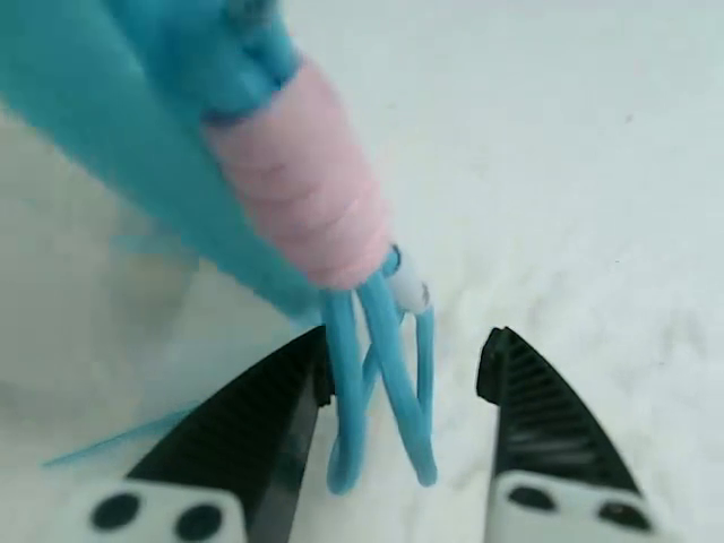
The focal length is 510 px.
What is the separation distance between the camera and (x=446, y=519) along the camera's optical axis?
0.587 ft

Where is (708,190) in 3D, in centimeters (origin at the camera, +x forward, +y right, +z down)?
(23.2, 15.9, -3.3)

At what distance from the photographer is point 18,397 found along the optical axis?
0.222m

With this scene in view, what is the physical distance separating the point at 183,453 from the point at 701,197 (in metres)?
0.242

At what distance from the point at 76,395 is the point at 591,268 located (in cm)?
22.6

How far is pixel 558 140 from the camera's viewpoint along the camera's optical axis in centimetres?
25.7

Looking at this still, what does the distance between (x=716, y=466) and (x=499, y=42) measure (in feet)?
0.771

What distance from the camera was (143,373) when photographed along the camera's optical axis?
8.58 inches

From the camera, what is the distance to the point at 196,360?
0.218 metres

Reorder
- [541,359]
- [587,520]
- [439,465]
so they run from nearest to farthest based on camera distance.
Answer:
[587,520] → [541,359] → [439,465]

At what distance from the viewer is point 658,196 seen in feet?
0.768

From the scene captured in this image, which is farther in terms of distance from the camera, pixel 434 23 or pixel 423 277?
pixel 434 23

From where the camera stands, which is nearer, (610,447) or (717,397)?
(610,447)

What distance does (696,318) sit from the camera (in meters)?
0.205

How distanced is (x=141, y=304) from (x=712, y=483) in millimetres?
236

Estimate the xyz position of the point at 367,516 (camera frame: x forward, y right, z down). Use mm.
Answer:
(182, 4, 89)

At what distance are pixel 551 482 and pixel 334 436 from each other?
0.418 ft

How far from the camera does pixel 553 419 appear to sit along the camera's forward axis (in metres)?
0.097

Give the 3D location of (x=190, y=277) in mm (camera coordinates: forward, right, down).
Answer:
(238, -77, 6)

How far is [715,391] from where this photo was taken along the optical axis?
190 millimetres

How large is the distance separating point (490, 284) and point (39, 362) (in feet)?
0.663

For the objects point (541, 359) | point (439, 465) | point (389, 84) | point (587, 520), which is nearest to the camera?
point (587, 520)
